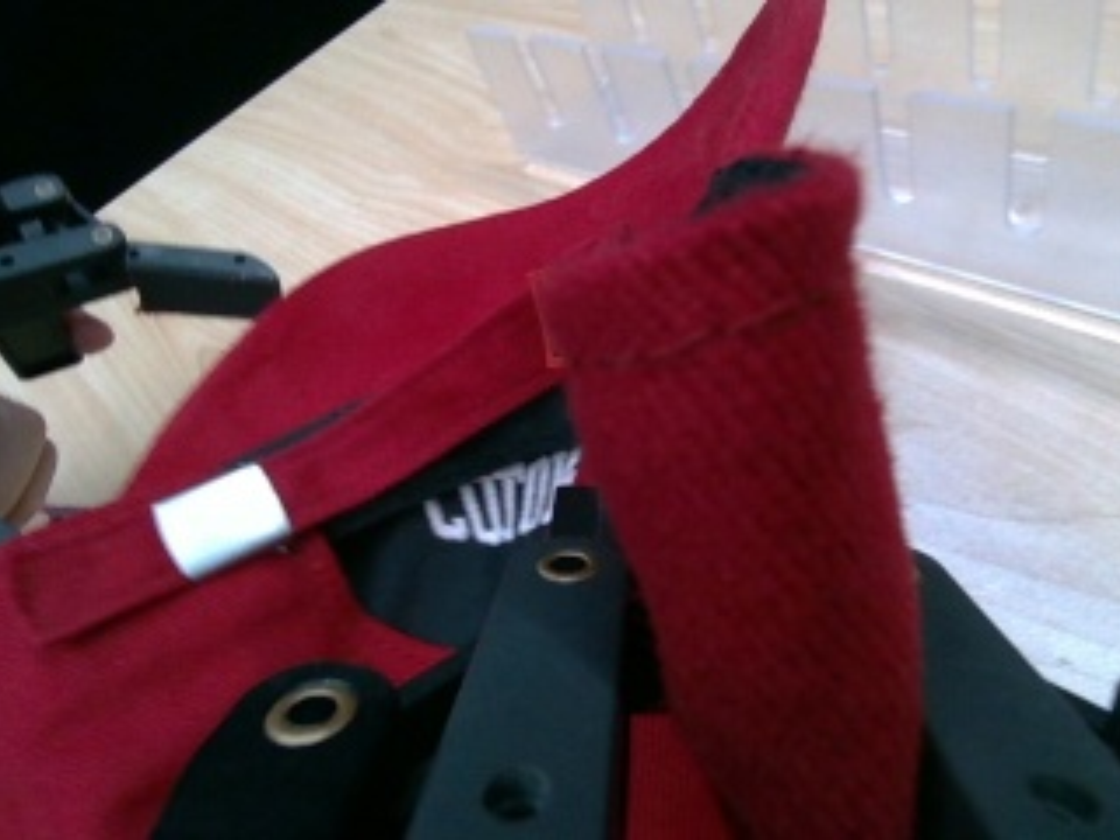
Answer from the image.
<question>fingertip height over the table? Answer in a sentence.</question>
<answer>I'd estimate 11.1 cm.</answer>
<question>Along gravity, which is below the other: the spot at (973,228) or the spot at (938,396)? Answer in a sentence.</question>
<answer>It's the spot at (938,396).</answer>
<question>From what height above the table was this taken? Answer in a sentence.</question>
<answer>It's 20.1 cm up.</answer>
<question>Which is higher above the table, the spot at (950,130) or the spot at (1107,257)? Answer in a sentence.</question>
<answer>It's the spot at (950,130).</answer>
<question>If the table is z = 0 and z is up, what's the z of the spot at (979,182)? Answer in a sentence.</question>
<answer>Its height is 4.1 cm.</answer>
